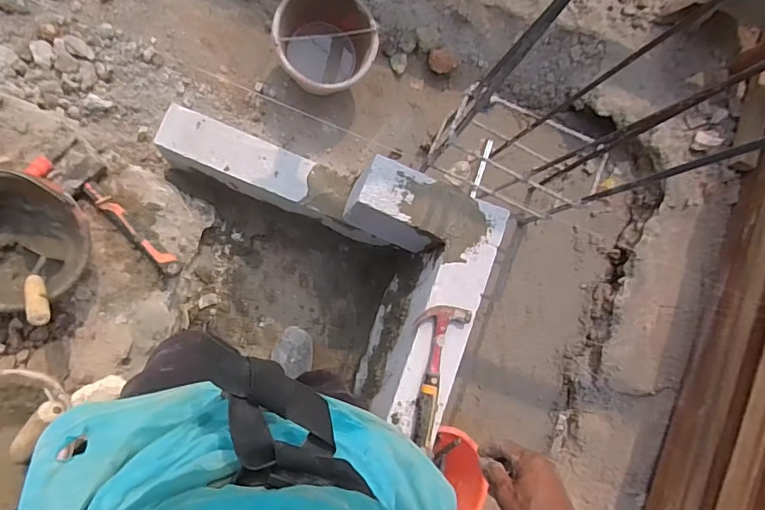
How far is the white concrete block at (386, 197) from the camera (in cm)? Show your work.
Endpoints: (346, 201), (432, 240)
True span ≈ 19.4 cm
Span in pixels = √((432 − 346)² + (240 − 201)²) = 94 px
Focal length ≈ 490 px
Depth = focal length × true span / span in pixels = 490 × 19.4 / 94 = 101.1 cm
